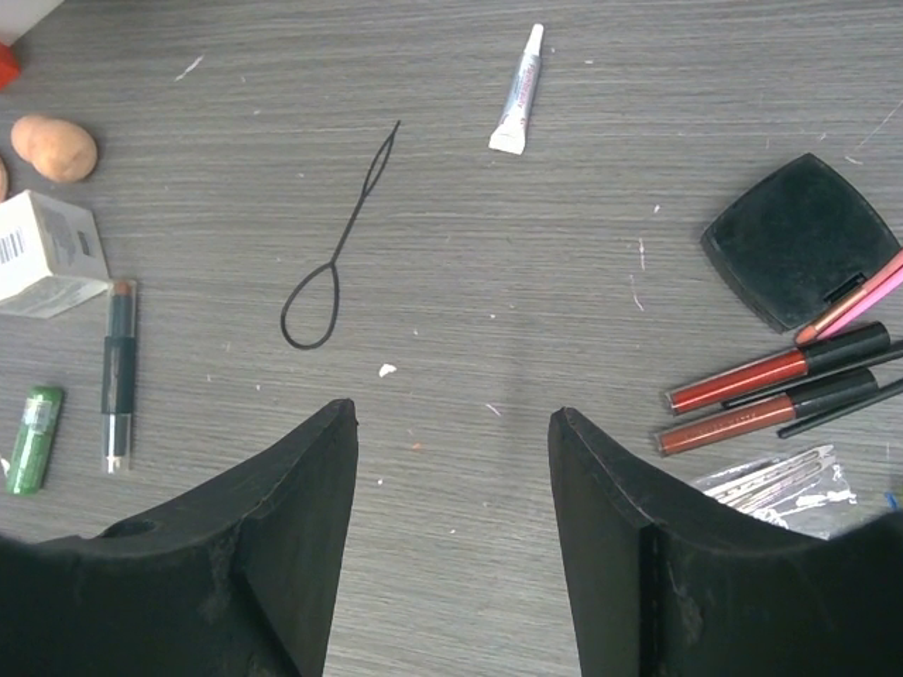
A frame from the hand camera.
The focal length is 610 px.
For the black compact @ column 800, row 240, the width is 7.0cm.
